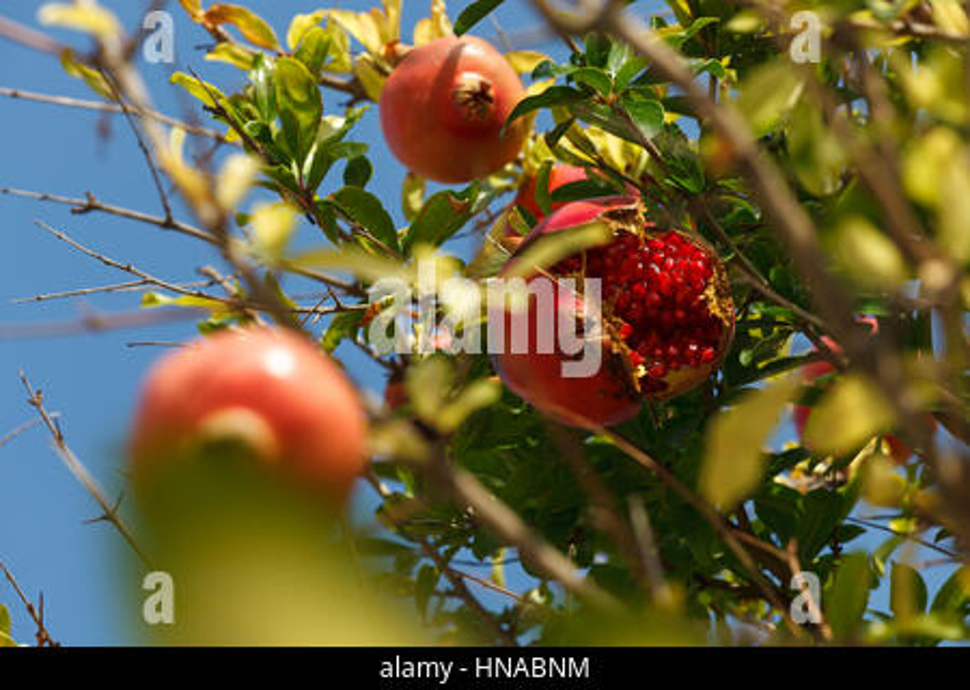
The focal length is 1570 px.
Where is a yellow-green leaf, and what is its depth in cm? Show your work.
Pixel: (742, 443)
Edges: (712, 501), (783, 378)
Span in the image = √((783 - 712)² + (501 - 378)²) = 142 px
True span ≈ 4.5 cm
Distance = focal length × true span / span in the image = 1570 × 4.5 / 142 = 49.8 cm
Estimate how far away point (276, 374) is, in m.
0.51
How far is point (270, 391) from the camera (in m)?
0.51
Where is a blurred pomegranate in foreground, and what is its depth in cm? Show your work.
Pixel: (253, 408)
Edges: (143, 393), (365, 423)
Span in the image = √((365 - 143)² + (423 - 393)²) = 224 px
True span ≈ 7.2 cm
Distance = focal length × true span / span in the image = 1570 × 7.2 / 224 = 50.5 cm
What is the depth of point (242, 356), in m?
0.51
